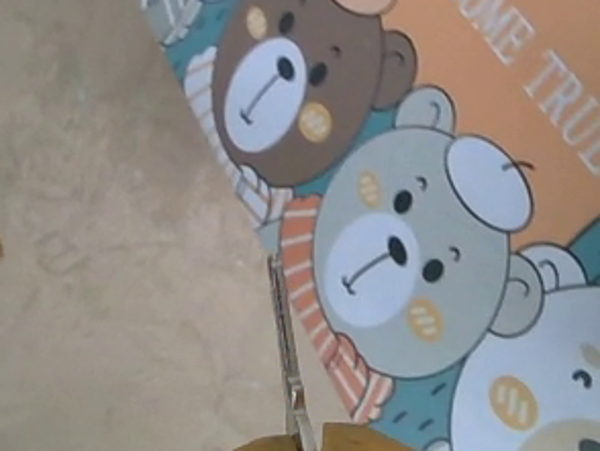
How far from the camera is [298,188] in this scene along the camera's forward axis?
6.41 inches

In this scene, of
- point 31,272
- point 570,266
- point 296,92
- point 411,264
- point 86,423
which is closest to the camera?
point 570,266

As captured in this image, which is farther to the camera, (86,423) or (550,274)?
(86,423)

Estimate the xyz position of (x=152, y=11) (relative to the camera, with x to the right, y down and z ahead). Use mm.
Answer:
(-38, -55, 203)

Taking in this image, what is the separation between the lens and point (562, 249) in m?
0.122

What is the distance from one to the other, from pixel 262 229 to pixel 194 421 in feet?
0.512

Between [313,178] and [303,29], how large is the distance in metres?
0.031

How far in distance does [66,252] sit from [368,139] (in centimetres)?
26.2

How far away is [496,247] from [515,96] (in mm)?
24

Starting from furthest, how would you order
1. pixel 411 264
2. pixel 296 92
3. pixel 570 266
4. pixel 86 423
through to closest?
pixel 86 423 → pixel 296 92 → pixel 411 264 → pixel 570 266

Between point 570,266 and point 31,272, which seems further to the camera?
point 31,272

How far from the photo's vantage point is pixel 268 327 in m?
0.277

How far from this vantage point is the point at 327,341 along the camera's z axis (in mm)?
156

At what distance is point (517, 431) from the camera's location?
12.6cm

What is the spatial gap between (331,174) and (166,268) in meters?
0.178

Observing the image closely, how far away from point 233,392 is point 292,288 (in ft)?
0.448

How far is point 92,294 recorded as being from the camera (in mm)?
361

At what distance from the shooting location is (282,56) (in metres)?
0.168

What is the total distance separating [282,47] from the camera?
0.551ft

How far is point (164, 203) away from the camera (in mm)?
324

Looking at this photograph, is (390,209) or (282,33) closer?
(390,209)

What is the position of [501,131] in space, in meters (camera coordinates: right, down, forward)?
(0.033, -0.015, 0.130)

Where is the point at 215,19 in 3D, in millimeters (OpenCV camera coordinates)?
(-20, -48, 185)
